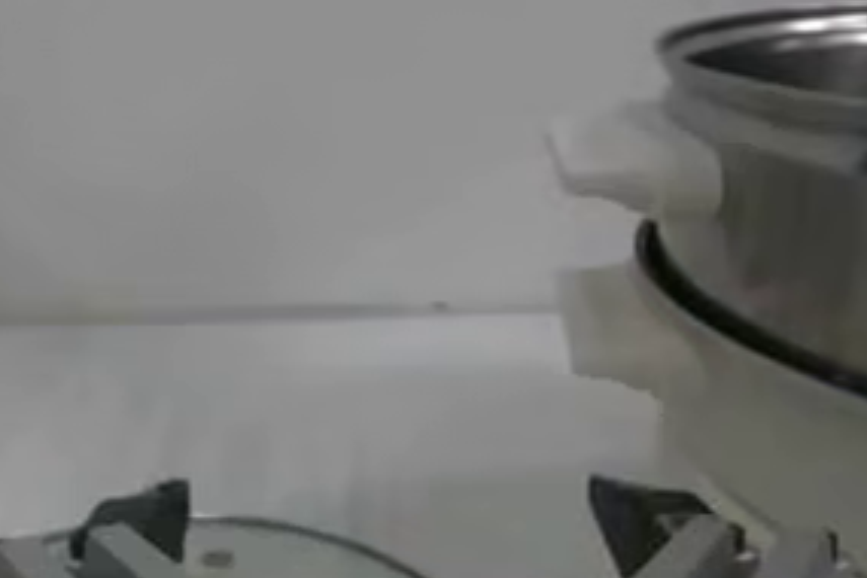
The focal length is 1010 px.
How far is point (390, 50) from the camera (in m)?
0.660
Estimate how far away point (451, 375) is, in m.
0.620
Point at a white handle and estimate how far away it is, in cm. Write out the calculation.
Pixel: (631, 159)
Endpoints: (552, 158), (713, 158)
Apparent size = 713 - 552 = 161 px
Physical size ≈ 4.8 cm
Distance from the camera = focal length · physical size / apparent size = 1010 · 4.8 / 161 = 30.1 cm
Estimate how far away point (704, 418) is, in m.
0.305
